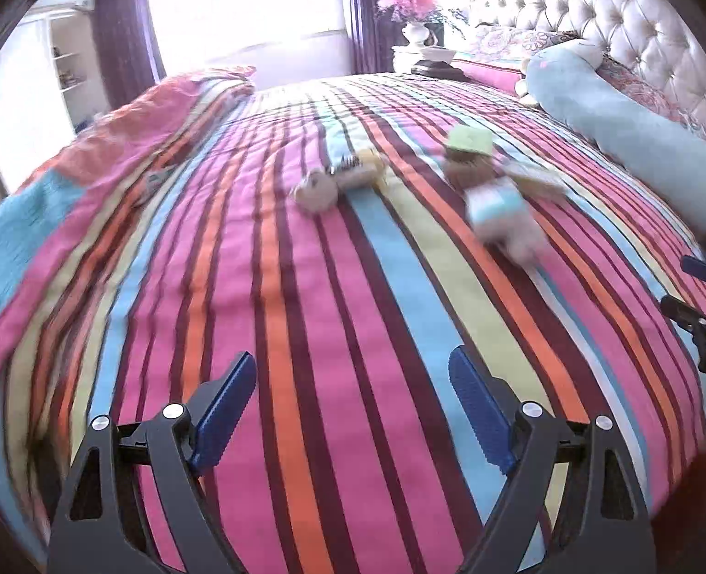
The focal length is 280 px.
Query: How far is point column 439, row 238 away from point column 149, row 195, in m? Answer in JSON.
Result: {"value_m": 0.44}
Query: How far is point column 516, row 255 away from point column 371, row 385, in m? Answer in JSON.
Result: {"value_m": 0.15}
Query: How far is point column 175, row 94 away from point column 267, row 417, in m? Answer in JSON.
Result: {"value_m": 0.74}
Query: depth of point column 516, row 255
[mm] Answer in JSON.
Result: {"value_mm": 200}
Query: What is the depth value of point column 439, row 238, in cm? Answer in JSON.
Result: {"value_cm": 24}
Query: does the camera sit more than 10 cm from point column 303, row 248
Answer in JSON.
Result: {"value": true}
